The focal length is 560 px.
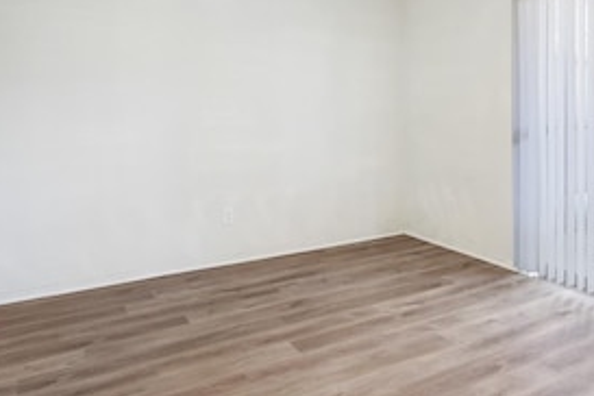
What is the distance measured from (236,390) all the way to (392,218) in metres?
2.79

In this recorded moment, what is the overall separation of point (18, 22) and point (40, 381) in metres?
2.16

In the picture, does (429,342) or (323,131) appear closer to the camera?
(429,342)

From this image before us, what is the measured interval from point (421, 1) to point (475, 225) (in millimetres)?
2016

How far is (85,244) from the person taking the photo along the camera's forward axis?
422 cm

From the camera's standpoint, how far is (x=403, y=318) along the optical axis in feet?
10.8

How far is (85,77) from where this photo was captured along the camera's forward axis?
4.04m

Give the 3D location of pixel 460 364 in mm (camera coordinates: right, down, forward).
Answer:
(793, 776, 2707)

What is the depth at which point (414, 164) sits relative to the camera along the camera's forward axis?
5014mm

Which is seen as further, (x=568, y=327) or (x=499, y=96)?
(x=499, y=96)

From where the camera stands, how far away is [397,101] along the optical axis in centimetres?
506

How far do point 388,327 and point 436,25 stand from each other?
8.62 feet

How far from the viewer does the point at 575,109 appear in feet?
10.7

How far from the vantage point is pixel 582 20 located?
10.3 ft

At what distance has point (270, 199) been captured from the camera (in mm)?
4703

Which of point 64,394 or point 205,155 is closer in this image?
point 64,394

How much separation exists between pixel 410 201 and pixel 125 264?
2341mm

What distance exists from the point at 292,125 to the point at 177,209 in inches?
42.3

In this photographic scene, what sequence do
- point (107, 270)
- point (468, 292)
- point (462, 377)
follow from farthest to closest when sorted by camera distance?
point (107, 270), point (468, 292), point (462, 377)

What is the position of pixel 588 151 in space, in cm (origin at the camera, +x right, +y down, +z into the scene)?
(182, -28, 322)

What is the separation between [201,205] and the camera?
14.7ft

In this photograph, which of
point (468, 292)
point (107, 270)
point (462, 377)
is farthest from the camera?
point (107, 270)

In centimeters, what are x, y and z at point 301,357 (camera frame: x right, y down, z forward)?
(6, 75, 296)
